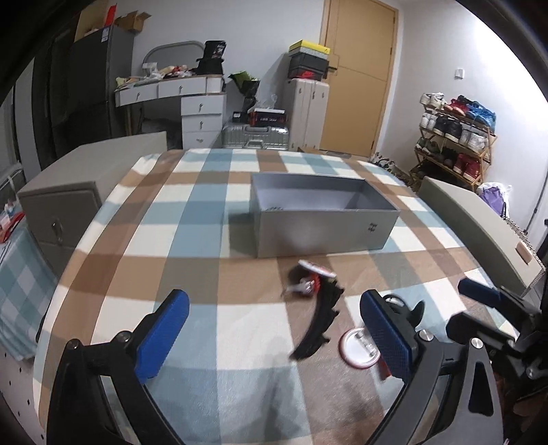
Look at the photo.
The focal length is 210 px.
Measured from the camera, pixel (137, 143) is 17 in away.
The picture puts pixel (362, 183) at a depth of 12 in.
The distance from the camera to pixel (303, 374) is 6 in.
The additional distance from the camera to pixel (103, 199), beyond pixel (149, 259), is 3 in.
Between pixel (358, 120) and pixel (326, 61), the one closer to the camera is pixel (326, 61).
